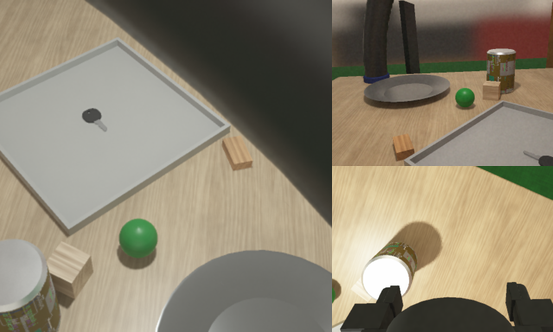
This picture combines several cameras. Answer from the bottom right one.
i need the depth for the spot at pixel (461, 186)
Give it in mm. About 440 mm.
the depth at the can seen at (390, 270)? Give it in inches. About 14.1 in.
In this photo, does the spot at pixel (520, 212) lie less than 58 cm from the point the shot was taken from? Yep.
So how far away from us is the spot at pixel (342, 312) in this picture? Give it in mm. About 491 mm.
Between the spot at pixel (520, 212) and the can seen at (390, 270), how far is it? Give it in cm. About 26.6 cm.
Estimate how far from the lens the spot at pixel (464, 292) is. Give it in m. About 0.486 m.
